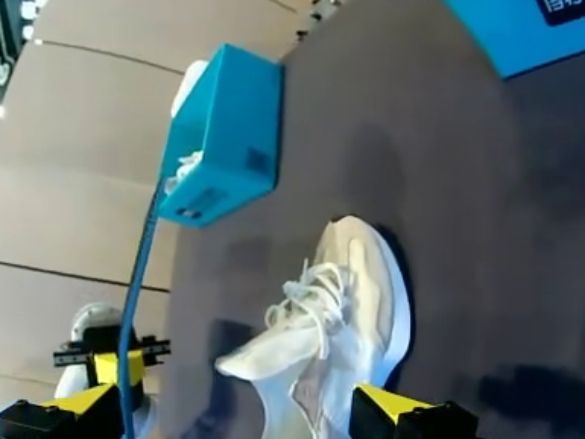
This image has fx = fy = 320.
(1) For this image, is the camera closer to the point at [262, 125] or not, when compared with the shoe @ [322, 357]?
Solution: nope
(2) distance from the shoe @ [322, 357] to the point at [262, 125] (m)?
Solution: 0.448
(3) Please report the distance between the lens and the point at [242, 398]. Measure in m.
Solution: 0.476
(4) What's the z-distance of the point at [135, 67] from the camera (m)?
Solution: 1.724
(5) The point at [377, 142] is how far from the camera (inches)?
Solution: 15.2
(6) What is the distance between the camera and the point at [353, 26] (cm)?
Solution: 47.9
